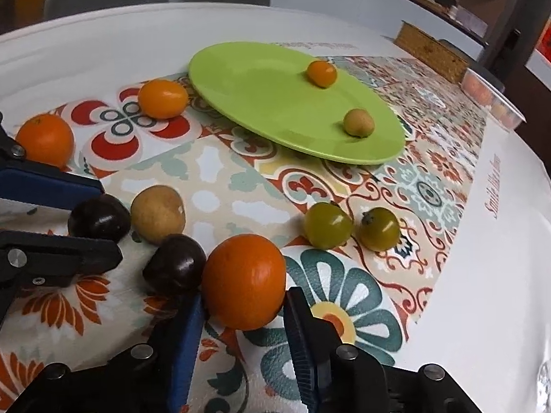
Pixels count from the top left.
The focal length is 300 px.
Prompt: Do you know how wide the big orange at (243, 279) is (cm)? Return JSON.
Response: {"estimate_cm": 3.3}

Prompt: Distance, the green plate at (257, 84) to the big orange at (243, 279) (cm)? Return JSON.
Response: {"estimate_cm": 22.9}

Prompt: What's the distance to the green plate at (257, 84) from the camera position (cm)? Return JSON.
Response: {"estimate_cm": 28.0}

